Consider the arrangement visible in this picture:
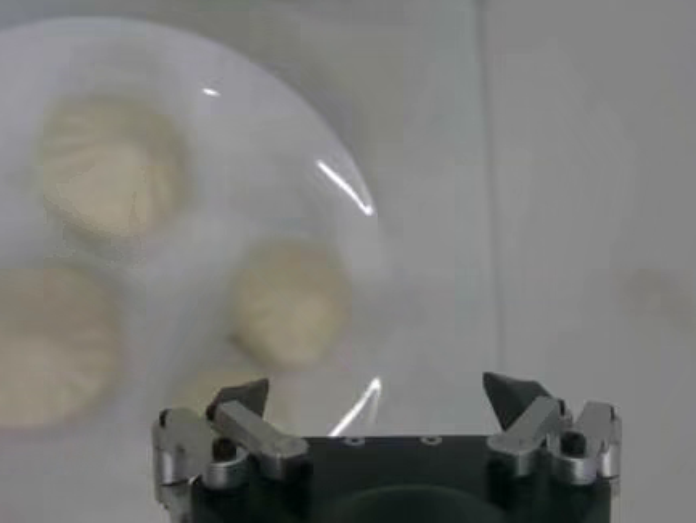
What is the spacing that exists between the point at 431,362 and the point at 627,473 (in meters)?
0.165

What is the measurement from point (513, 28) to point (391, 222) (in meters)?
0.228

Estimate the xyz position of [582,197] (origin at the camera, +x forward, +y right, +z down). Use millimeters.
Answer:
(427, 190, -52)

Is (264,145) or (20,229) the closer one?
(20,229)

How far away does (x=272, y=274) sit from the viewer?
358 millimetres

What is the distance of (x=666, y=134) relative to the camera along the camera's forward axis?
0.371 m

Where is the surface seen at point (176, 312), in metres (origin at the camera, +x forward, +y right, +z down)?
(0.320, -0.103, 0.031)

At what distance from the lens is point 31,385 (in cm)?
26.3

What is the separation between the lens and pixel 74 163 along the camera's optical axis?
29.4 cm

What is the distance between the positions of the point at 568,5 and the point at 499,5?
0.269 ft

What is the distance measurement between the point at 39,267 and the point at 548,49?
1.390ft

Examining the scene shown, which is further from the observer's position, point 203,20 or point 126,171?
point 203,20

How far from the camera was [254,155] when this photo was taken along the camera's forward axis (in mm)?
355

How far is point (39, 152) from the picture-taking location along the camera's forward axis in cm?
28.5

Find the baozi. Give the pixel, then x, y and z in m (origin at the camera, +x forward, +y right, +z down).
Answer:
(291, 303), at (0.363, -0.038, 0.028)

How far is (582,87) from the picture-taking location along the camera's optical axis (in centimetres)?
42.9

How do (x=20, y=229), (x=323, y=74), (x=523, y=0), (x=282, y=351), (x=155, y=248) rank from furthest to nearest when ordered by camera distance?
(x=523, y=0) > (x=323, y=74) > (x=282, y=351) > (x=155, y=248) > (x=20, y=229)

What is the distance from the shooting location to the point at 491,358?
0.486 meters
